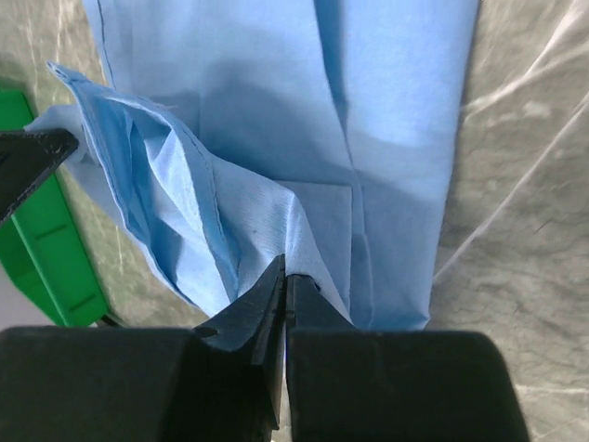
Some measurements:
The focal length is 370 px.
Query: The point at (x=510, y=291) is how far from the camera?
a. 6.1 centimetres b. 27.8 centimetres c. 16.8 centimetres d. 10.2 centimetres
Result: c.
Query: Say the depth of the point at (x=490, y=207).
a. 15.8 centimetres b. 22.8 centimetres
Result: a.
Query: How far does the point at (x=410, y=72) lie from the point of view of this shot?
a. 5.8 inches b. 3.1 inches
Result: a.
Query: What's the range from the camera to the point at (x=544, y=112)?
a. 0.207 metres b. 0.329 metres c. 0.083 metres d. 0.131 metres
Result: d.
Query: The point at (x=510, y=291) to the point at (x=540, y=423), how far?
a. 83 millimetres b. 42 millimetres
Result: a.
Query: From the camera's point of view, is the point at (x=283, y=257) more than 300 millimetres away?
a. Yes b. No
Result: b.
